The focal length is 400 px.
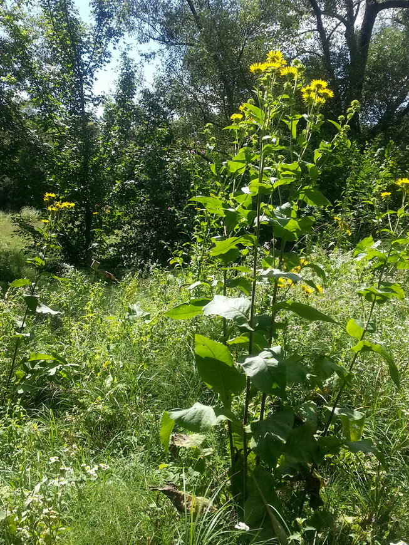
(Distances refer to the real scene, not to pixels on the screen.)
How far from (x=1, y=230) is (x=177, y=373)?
8.84m

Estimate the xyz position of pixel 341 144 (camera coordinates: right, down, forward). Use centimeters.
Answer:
(177, -165, 518)

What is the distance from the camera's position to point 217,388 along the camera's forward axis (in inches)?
52.0

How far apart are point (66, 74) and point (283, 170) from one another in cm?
621

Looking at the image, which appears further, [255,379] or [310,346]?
[310,346]

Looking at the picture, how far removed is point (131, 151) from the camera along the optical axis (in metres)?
7.14

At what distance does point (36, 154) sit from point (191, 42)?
7455 millimetres

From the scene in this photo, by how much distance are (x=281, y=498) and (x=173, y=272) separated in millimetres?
4212

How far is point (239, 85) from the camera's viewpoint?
1038 cm

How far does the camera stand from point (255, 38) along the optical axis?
34.4 feet

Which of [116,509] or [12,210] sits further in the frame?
[12,210]

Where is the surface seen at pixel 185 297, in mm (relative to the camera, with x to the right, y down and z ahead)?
(-152, 205, 3246)

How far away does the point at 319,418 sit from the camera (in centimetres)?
194

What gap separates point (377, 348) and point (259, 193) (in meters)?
0.65

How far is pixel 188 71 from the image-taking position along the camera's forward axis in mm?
11102

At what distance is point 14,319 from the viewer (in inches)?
103

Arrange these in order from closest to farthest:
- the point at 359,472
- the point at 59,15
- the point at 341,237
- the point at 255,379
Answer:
the point at 255,379 < the point at 359,472 < the point at 341,237 < the point at 59,15

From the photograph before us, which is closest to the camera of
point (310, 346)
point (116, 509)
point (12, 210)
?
point (116, 509)

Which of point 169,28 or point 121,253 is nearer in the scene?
point 121,253

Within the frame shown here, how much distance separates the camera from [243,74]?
10.2 metres

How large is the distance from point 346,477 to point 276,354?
3.03 feet

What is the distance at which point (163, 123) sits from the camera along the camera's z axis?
305 inches

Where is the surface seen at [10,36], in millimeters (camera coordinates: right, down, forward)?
(-2879, -3507, 5969)
